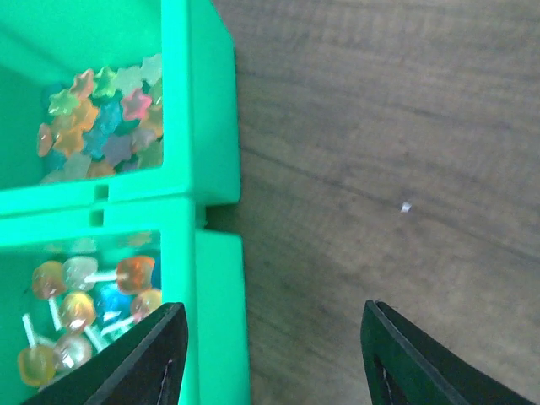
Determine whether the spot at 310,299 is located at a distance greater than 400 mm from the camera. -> no
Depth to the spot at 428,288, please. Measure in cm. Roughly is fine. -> The depth is 15 cm.
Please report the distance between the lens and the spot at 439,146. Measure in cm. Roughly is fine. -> Depth: 16 cm.
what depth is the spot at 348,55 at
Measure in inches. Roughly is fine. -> Roughly 7 in.
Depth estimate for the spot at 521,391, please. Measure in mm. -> The depth is 140 mm.
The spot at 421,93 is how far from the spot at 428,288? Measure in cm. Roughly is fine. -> approx 10 cm
